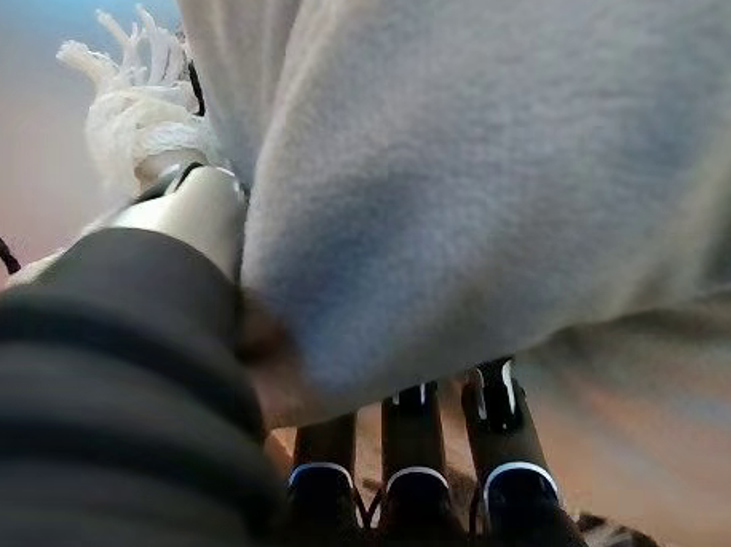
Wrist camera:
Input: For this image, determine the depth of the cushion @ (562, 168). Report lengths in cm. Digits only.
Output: 7.0
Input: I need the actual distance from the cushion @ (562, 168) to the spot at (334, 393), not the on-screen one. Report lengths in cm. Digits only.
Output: 5.1
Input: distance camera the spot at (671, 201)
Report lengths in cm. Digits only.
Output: 7.2
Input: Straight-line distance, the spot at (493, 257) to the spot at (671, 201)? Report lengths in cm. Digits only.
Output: 2.5
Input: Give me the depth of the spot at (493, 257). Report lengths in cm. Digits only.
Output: 7.4
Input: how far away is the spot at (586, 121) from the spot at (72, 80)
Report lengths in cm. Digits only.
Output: 63.2
